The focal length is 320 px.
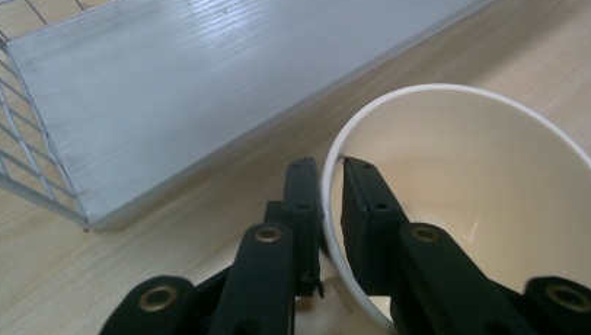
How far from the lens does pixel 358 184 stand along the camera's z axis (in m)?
0.090

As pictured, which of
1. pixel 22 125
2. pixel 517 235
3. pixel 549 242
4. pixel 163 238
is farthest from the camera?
pixel 22 125

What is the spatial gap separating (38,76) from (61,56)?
0.019m

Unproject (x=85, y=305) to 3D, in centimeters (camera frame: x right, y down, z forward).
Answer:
(-10.0, 6.6, 15.0)

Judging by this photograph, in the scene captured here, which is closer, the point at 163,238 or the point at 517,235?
the point at 517,235

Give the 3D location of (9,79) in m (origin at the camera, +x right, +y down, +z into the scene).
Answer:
(-0.188, -0.058, 0.206)

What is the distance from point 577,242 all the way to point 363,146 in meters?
0.084

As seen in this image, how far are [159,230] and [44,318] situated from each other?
0.202ft

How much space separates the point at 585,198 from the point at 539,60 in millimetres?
183

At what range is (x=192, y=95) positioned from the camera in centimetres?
19.1

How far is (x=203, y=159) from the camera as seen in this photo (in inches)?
6.79

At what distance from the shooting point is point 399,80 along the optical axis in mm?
221

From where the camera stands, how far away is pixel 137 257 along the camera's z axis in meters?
0.161

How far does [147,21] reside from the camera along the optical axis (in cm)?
22.0

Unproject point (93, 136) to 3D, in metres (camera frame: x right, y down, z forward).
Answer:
(-0.113, -0.018, 0.176)

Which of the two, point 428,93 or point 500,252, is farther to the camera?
point 500,252

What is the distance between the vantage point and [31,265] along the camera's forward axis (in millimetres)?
157

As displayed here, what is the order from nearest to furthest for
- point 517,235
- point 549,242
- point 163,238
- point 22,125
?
point 549,242, point 517,235, point 163,238, point 22,125

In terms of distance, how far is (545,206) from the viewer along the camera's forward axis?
4.98 inches

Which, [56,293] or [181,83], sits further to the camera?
[181,83]

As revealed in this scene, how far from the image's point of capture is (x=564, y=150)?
0.370 feet

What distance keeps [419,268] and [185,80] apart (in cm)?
18.0

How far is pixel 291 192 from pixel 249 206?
0.091 meters
